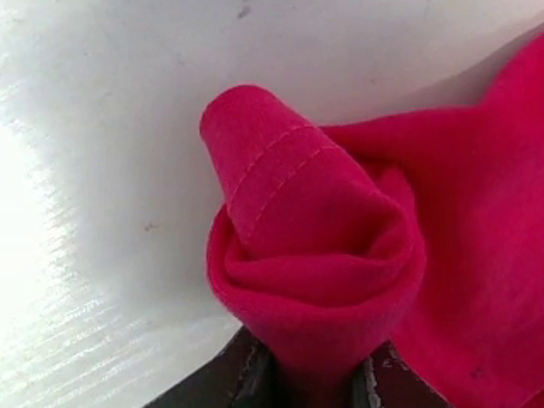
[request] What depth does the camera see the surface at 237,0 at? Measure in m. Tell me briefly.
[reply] The camera is separated from the surface at 237,0 by 0.124 meters.
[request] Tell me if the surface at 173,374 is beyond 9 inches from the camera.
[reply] nope
